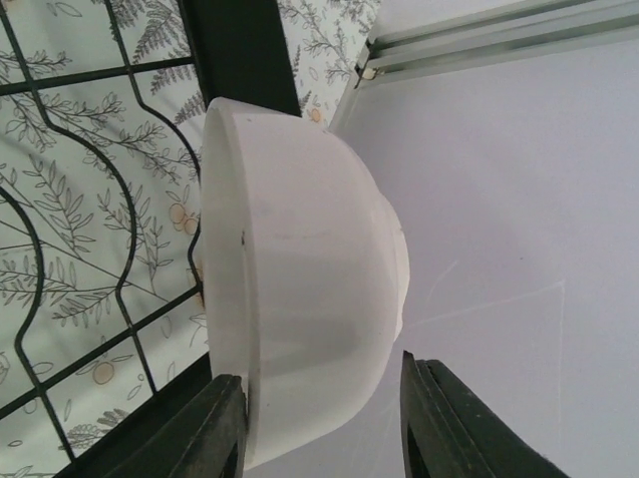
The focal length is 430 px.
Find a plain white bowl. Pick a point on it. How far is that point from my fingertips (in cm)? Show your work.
Where the fingertips would meet: pixel (321, 397), depth: about 9.5 cm
Plain white bowl: pixel (306, 255), depth: about 9.2 cm
Forward = object depth - fingertip depth = 9.2 - 9.5 = -0.3 cm
Right of the fingertips: about -0.3 cm
Down from the fingertips: about -3.2 cm
Straight-line distance = sqrt(forward^2 + right^2 + down^2) = sqrt((-0.3)^2 + (-0.3)^2 + (-3.2)^2) = 3.2 cm
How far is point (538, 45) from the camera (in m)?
0.312
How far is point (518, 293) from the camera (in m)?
0.243
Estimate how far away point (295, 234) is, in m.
0.092
